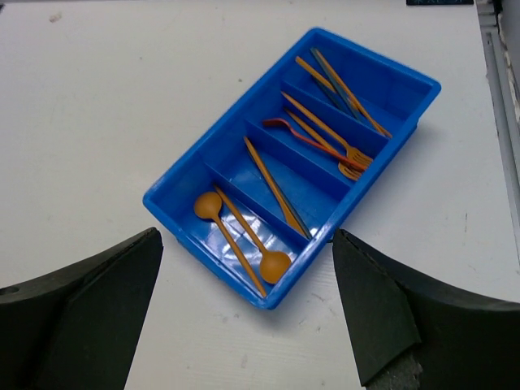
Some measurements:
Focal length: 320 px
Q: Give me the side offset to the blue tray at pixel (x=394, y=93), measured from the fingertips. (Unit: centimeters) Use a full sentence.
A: The horizontal offset in the image from the tool tip to the blue tray is 19.0 centimetres right.
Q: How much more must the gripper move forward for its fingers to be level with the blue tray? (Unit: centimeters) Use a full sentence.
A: In the gripper's forward direction, the gap from the tips to the blue tray measures 31.1 centimetres.
